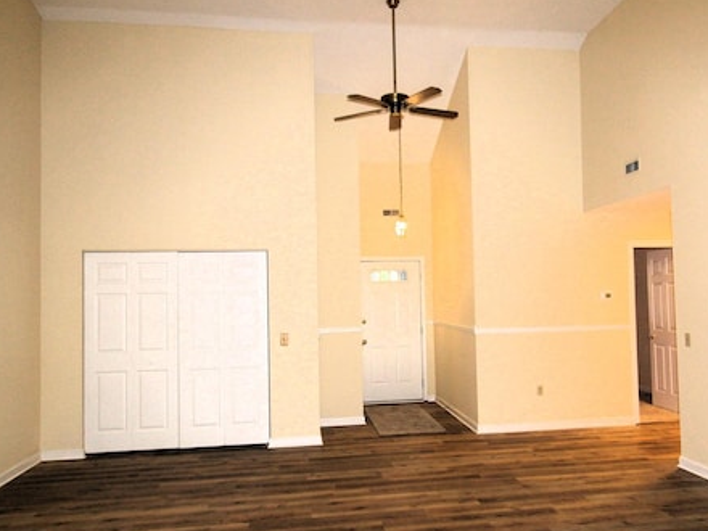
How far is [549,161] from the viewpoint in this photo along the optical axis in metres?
5.96

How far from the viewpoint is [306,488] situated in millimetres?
4145

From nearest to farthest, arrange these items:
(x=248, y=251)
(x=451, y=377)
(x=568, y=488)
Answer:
(x=568, y=488)
(x=248, y=251)
(x=451, y=377)

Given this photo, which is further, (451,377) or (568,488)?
(451,377)

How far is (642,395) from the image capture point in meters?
7.43

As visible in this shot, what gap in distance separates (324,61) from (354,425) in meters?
4.42

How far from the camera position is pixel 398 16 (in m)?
5.61

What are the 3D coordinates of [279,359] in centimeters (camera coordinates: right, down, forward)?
(-78, 100, 547)

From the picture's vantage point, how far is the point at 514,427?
224 inches

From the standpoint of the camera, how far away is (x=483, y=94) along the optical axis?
5.95 meters

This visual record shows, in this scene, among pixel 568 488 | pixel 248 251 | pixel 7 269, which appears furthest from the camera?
pixel 248 251

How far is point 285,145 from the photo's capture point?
563 cm

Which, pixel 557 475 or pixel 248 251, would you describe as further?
pixel 248 251

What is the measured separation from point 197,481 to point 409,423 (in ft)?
9.03

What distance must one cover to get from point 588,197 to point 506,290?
1438 mm

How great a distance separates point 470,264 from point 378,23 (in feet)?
9.41

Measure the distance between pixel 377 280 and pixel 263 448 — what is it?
10.8 ft

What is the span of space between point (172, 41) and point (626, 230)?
5481 mm

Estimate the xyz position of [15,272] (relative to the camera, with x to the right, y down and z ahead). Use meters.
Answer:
(-3.03, 0.07, 4.82)

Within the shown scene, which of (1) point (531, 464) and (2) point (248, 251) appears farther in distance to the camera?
(2) point (248, 251)

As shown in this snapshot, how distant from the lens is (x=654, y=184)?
15.5 ft

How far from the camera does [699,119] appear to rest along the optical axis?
413 centimetres

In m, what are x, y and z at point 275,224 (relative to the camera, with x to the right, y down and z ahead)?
(-0.82, -0.43, 5.57)
